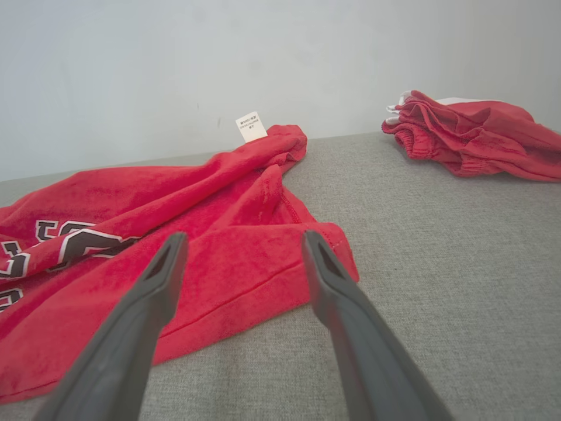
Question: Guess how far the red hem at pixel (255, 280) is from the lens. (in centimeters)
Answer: 16.6 cm

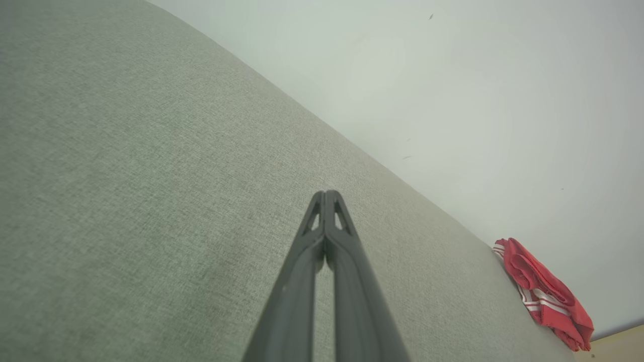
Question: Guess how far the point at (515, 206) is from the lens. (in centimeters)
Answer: 67.7 cm

